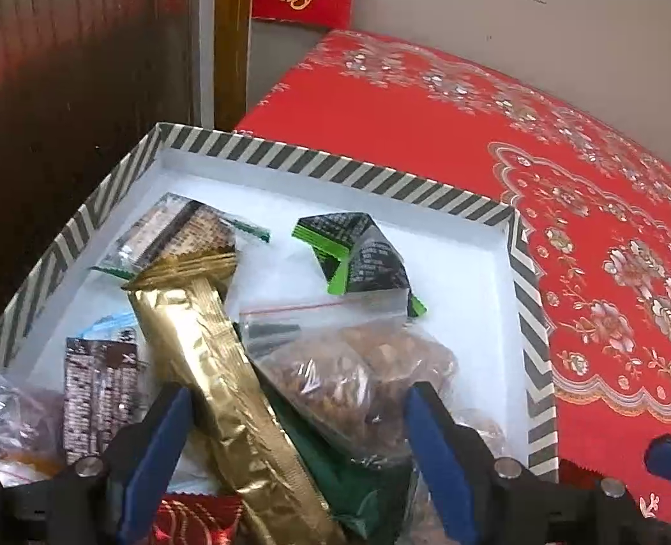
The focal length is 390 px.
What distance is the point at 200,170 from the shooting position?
0.227m

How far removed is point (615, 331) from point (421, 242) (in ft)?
0.523

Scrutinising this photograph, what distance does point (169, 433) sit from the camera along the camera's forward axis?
0.290 ft

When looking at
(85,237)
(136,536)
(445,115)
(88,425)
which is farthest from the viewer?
(445,115)

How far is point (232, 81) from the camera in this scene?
2.072 ft

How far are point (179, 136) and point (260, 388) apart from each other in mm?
168

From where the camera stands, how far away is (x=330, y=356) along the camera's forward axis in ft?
0.411

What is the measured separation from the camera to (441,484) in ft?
0.262

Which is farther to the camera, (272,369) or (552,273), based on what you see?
(552,273)

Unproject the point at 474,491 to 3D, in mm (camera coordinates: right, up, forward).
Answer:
(30, -44, 68)

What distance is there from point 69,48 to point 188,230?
12.56 inches

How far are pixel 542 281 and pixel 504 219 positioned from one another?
0.056 meters

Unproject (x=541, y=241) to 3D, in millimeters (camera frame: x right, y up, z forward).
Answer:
(156, 24, 267)

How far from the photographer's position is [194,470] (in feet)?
0.377

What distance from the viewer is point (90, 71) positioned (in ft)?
1.103

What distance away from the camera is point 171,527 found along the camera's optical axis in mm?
90

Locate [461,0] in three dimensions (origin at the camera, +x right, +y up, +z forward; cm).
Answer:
(21.9, 44.3, 50.4)

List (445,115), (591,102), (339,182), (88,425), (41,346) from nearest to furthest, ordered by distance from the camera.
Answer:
(88,425) → (41,346) → (339,182) → (445,115) → (591,102)

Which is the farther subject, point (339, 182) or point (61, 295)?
point (339, 182)

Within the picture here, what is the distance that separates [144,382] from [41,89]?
1.152ft

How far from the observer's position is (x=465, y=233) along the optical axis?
0.759ft

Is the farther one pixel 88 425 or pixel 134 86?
pixel 134 86

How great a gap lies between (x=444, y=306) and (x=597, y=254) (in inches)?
7.25
